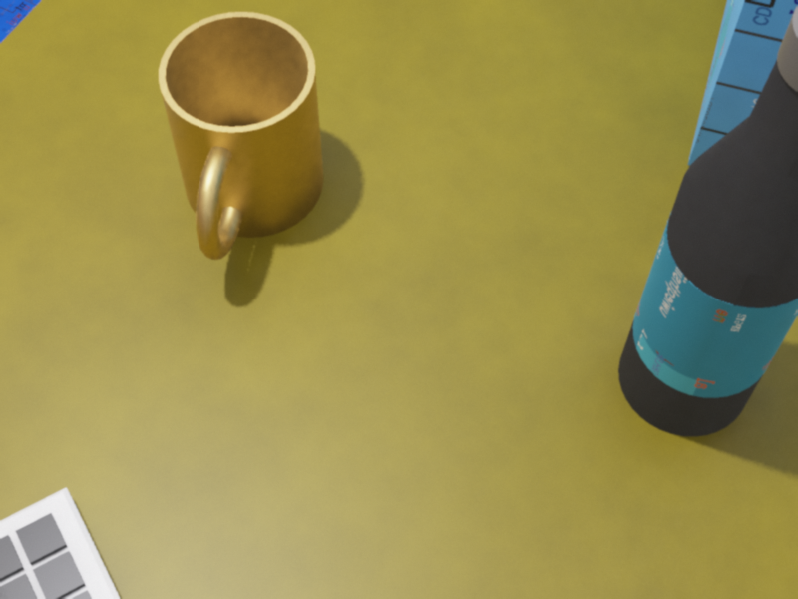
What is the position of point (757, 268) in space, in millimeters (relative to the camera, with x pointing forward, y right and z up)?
(432, 126, 11)

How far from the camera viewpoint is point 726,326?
467 mm

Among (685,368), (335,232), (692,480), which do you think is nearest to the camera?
(685,368)

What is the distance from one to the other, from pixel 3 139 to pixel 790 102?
411 millimetres

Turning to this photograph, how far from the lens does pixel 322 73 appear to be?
0.66 m

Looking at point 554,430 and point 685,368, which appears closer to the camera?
point 685,368

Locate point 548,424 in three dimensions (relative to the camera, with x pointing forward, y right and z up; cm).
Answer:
(55.5, 6.7, -5.6)

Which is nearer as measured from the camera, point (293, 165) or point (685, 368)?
point (685, 368)

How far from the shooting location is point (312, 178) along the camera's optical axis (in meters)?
0.59

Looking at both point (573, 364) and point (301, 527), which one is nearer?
point (301, 527)

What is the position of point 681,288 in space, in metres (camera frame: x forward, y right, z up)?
(0.466, 0.107, 0.004)

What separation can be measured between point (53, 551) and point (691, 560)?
0.876 ft

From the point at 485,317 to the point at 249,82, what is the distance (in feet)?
0.54

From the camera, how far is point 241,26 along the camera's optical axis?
1.879ft

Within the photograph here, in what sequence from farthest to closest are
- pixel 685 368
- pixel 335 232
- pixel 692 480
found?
pixel 335 232 > pixel 692 480 > pixel 685 368

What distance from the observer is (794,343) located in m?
0.58

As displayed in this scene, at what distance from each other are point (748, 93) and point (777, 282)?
0.541 feet

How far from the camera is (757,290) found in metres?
0.44

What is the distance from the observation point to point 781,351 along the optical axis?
57.4 centimetres

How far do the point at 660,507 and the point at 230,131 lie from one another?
248mm

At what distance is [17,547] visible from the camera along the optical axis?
510 millimetres

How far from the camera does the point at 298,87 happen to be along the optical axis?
1.944 feet
